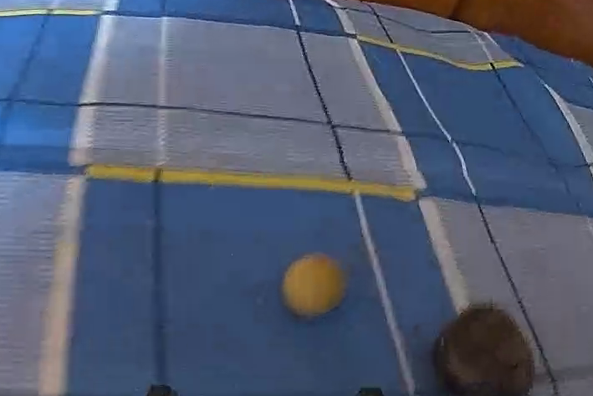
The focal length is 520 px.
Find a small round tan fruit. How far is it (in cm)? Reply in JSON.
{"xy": [315, 280], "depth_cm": 19.4}
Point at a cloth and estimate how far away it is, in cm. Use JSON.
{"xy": [17, 208], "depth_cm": 20.2}
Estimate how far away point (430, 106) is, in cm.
31.9
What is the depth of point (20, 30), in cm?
28.0
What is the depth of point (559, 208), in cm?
29.1
